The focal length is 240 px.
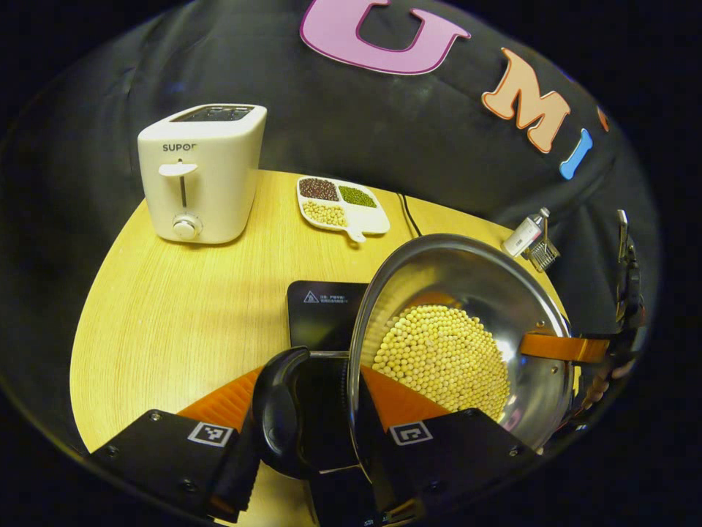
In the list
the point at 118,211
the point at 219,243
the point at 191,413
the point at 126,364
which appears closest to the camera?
the point at 191,413

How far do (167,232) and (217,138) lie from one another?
5.73 inches

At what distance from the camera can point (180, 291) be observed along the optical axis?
0.193 metres

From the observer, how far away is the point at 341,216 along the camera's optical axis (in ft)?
1.172

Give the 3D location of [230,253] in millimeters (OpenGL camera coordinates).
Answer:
(-142, 14, -251)

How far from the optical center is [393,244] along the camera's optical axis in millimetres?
378

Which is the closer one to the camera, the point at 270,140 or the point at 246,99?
the point at 246,99

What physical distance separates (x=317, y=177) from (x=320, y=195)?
7.6 cm

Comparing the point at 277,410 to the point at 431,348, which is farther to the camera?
the point at 431,348

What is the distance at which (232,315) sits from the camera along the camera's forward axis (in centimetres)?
20.3

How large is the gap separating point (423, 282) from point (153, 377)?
266mm

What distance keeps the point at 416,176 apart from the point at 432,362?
466mm

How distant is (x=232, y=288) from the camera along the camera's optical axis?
22.3 cm

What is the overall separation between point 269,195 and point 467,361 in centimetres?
37.9

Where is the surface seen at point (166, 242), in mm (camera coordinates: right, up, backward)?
(-226, 31, -222)

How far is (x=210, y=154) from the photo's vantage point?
0.155 m

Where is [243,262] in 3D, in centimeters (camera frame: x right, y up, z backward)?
(-12.3, 0.2, -25.0)

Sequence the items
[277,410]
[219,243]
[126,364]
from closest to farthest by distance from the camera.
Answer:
1. [277,410]
2. [126,364]
3. [219,243]

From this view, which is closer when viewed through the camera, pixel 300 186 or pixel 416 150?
pixel 300 186

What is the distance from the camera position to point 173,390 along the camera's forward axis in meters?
0.128

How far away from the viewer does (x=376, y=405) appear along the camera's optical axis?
8.4 cm

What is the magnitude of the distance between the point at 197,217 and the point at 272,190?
0.186m

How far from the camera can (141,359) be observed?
0.130 meters
